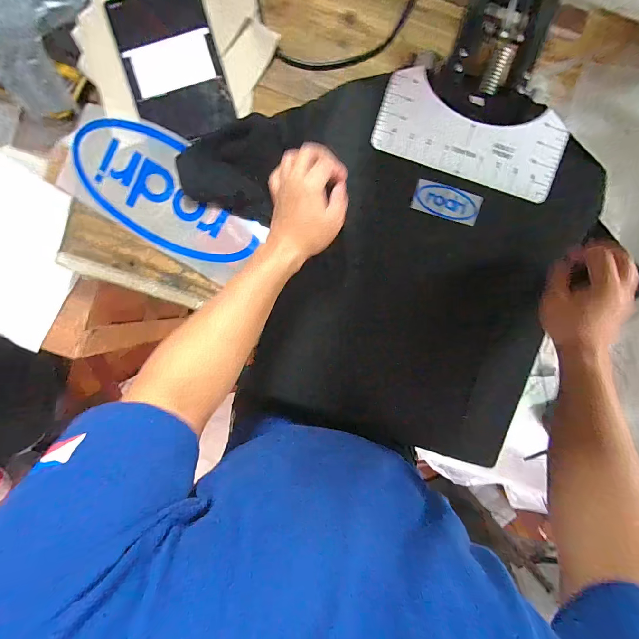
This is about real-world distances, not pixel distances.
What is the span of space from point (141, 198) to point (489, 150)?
56.6 cm

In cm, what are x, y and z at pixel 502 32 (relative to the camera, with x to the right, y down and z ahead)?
(28.3, -44.4, 50.4)

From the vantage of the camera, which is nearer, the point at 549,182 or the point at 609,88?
the point at 549,182

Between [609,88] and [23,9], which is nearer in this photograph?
[23,9]

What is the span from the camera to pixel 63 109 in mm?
600

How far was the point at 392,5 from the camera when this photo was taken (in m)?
0.561

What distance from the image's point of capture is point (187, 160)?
55.8 centimetres

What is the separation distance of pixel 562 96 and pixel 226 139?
2.006ft

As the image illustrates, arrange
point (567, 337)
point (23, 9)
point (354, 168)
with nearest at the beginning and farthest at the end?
point (567, 337) → point (354, 168) → point (23, 9)

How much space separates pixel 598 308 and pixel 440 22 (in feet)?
1.715

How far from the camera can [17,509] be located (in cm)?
18.7

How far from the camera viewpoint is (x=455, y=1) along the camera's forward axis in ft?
1.744

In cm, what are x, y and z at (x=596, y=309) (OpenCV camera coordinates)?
(31.1, -1.1, 36.5)

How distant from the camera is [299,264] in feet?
1.260

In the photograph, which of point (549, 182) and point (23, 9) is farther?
point (23, 9)

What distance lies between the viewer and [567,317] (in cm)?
38.4

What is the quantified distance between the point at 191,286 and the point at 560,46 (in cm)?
77.5

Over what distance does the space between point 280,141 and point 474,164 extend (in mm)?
305

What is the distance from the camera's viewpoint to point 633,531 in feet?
0.942

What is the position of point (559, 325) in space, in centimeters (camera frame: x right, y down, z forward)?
(28.8, 0.7, 38.9)

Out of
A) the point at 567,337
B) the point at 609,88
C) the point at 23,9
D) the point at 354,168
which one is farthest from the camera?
the point at 609,88

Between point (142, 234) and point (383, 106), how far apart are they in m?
0.450

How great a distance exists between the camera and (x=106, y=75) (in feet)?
1.818
